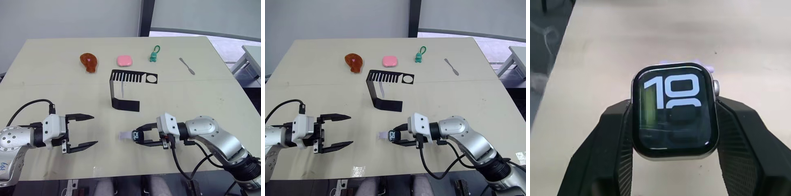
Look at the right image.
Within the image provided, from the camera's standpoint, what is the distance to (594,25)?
0.237 meters

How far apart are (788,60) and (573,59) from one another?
208 mm

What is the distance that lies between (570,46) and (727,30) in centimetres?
16.4

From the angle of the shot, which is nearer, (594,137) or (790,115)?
(594,137)

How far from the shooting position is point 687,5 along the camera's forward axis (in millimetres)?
269

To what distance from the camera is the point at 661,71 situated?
0.099 metres

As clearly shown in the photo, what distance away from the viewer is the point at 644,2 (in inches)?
10.48

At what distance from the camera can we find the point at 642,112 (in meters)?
0.092

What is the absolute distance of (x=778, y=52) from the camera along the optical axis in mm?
234

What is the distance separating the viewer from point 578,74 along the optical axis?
0.650ft

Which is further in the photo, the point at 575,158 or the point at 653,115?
the point at 653,115

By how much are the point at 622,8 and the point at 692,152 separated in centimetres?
21.7

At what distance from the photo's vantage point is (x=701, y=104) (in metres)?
0.092

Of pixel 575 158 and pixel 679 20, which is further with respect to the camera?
pixel 679 20

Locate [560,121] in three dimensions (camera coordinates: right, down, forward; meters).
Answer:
(-0.076, 0.018, 0.171)

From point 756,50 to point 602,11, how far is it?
6.73 inches

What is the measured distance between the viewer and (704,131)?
0.088 meters

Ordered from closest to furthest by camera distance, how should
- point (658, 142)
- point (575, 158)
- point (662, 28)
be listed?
1. point (575, 158)
2. point (658, 142)
3. point (662, 28)

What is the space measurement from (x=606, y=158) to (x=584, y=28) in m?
0.204

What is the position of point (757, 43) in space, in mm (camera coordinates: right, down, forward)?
(99, -56, 238)

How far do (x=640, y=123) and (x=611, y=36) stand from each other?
0.534 ft

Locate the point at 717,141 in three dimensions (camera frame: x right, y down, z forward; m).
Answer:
(0.021, 0.016, 0.088)

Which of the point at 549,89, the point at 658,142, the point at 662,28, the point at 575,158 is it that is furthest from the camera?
the point at 662,28
